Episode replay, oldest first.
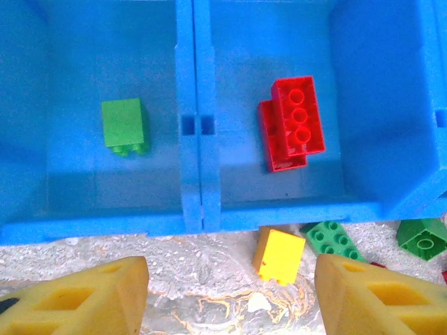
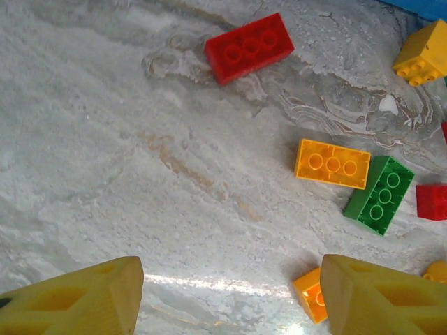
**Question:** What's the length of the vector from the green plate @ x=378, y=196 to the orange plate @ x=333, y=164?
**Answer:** My estimate is 51mm.

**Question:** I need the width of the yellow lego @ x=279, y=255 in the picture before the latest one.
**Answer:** Around 39mm across.

